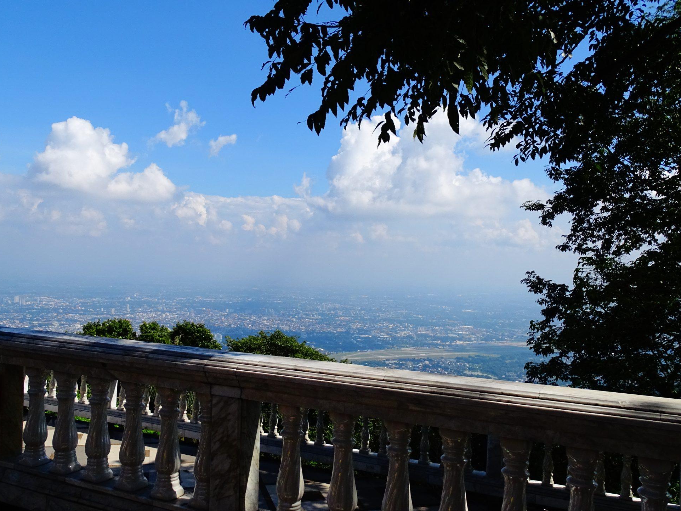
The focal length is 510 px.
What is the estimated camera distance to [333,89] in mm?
3694

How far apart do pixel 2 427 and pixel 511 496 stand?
2994 mm

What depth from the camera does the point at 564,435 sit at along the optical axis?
76.4 inches

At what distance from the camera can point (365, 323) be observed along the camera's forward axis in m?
64.7

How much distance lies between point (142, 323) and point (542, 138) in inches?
418

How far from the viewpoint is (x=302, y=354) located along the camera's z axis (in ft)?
38.0

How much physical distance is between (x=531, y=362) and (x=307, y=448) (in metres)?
7.93

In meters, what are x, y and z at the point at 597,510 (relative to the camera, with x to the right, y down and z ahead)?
(2.17, 2.16, 4.43)

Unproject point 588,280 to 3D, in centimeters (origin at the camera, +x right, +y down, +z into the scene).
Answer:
(488, 49, 1033)

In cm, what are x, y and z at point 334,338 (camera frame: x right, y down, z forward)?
(-54, 737, 4536)

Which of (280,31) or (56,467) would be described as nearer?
(56,467)

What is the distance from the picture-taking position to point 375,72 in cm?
399

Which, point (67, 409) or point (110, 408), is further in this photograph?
point (110, 408)

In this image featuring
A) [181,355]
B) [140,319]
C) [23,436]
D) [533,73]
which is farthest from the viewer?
[140,319]

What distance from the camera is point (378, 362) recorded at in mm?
25115

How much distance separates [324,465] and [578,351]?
648 centimetres

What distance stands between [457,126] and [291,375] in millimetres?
2149

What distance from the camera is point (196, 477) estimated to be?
262cm

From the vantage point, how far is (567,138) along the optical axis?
6.38 metres

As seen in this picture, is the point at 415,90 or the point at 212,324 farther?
the point at 212,324

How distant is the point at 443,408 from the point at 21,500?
103 inches

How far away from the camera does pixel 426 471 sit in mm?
5039

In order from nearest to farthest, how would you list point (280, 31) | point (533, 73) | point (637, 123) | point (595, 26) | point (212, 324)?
point (280, 31), point (533, 73), point (595, 26), point (637, 123), point (212, 324)
